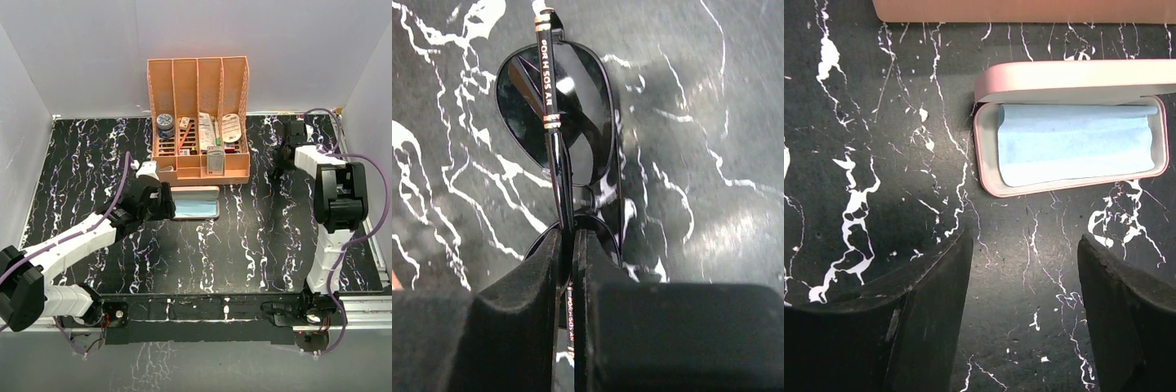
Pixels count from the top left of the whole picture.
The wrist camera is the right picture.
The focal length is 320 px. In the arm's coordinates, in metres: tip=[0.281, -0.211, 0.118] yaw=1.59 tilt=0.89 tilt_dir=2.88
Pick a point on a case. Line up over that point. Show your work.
Case: at (1098, 77)
Spot straight below the gripper: (983, 219)
Error right in the image ~ 0.048 m
Error up in the image ~ 0.084 m
Image right, in the arm's axes = (cos(yaw), sin(yaw)) = (cos(1.59), sin(1.59)) = (-0.019, 1.000)
Image up, in the arm's axes = (-sin(yaw), cos(yaw)) = (-1.000, -0.019)
Move = error right * image right + error up * image up = 0.048 * (-0.019, 1.000) + 0.084 * (-1.000, -0.019) = (-0.085, 0.046) m
Goal = tip + move = (0.281, -0.211) + (-0.085, 0.046) = (0.196, -0.165) m
Distance to move = sqrt((-0.085)**2 + 0.046**2) = 0.097 m
Lined up before the move (within 0.02 m)? 0.097 >= 0.02, so no
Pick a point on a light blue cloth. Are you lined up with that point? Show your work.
Light blue cloth: at (1074, 144)
Spot straight below the gripper: (983, 219)
Error right in the image ~ 0.072 m
Error up in the image ~ 0.060 m
Image right, in the arm's axes = (cos(yaw), sin(yaw)) = (cos(1.59), sin(1.59)) = (-0.019, 1.000)
Image up, in the arm's axes = (-sin(yaw), cos(yaw)) = (-1.000, -0.019)
Move = error right * image right + error up * image up = 0.072 * (-0.019, 1.000) + 0.060 * (-1.000, -0.019) = (-0.061, 0.071) m
Goal = tip + move = (0.281, -0.211) + (-0.061, 0.071) = (0.220, -0.140) m
Distance to move = sqrt((-0.061)**2 + 0.071**2) = 0.094 m
Lined up (within 0.02 m)? 0.094 >= 0.02, so no
